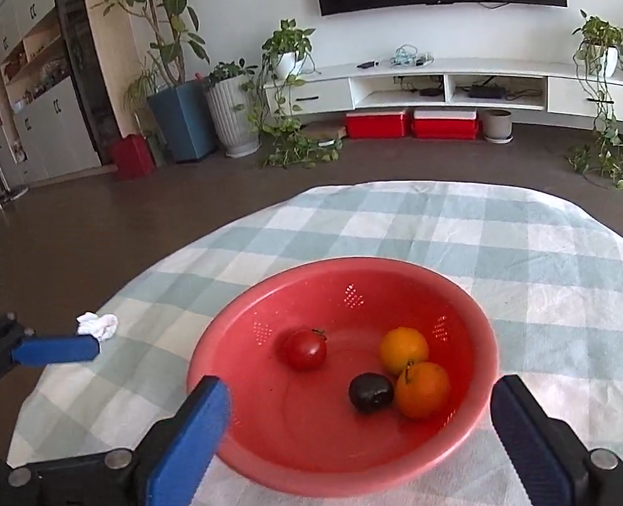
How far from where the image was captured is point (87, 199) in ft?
8.683

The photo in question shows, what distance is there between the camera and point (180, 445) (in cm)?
7.9

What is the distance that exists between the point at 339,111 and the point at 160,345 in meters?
2.049

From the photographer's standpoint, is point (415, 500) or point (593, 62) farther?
point (593, 62)

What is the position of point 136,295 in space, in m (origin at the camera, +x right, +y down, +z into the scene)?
(-0.217, 0.049, 0.443)

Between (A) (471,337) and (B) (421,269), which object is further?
(B) (421,269)

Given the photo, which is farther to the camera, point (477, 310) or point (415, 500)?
point (477, 310)

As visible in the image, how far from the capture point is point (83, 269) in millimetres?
1724

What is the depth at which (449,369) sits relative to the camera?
24.0cm

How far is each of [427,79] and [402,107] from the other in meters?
0.225

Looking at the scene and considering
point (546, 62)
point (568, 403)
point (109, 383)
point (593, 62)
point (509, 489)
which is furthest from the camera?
point (546, 62)

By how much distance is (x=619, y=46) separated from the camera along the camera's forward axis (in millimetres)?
1210

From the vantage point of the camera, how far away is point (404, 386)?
231 millimetres

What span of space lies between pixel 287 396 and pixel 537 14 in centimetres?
217.6

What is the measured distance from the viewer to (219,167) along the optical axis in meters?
2.351

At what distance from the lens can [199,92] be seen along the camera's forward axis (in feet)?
7.763

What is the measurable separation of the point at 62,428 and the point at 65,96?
3.628 m

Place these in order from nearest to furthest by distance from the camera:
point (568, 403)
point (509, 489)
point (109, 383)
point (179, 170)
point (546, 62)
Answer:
point (509, 489) → point (568, 403) → point (109, 383) → point (546, 62) → point (179, 170)

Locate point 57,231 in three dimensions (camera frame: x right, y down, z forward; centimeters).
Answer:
(-179.2, -17.9, 230.6)

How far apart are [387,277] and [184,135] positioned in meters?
2.489

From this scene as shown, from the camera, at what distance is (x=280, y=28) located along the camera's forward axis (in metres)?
2.114

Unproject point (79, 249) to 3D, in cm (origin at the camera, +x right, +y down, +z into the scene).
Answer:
(-133.4, -3.9, 193.7)

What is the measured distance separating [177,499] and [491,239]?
15.40 inches
